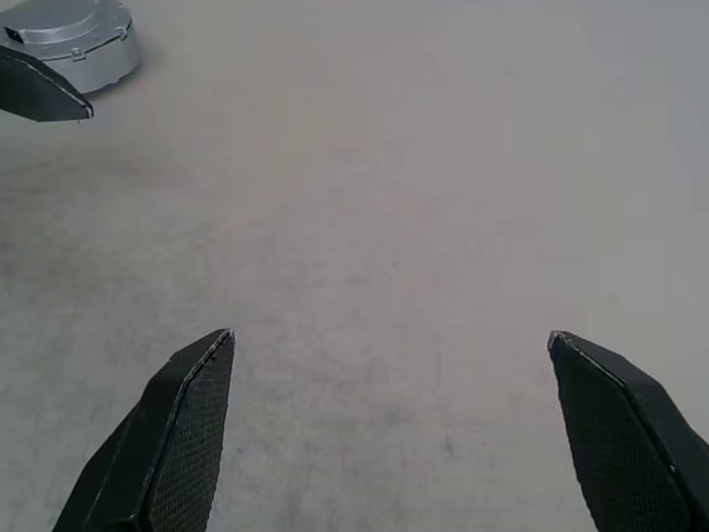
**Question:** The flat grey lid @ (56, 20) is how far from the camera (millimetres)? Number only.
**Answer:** 296

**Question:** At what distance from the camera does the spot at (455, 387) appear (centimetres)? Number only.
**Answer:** 18.5

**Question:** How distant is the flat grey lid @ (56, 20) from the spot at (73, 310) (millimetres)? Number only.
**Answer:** 202

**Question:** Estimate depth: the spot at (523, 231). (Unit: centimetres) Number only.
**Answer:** 24.2

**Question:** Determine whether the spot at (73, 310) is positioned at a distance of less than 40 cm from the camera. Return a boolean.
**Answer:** True

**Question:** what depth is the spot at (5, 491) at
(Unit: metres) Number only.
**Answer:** 0.157

